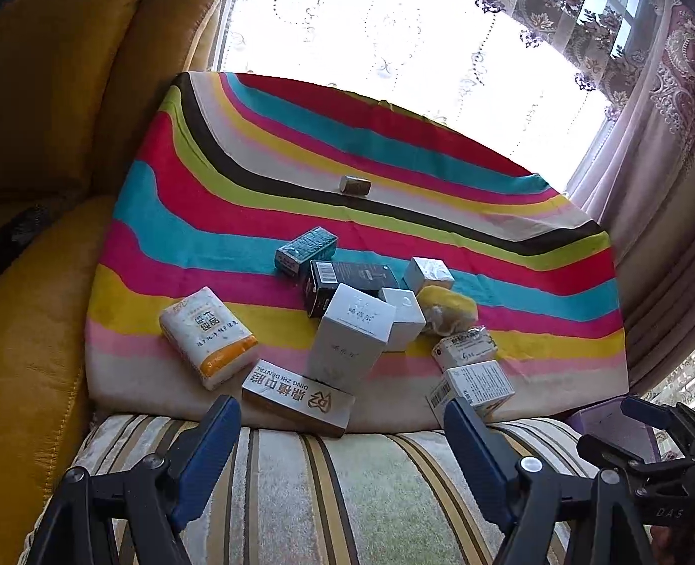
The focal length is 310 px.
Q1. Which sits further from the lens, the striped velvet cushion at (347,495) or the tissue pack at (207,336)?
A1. Probably the tissue pack.

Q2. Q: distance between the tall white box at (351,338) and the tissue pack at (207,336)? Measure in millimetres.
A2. Somewhere around 106 millimetres.

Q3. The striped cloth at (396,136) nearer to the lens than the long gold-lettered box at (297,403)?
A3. no

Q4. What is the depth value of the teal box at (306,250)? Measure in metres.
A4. Maybe 0.31 metres.

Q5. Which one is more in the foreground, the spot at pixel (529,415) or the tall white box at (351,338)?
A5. The tall white box at (351,338) is closer.

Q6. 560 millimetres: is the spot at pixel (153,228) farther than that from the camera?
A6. no

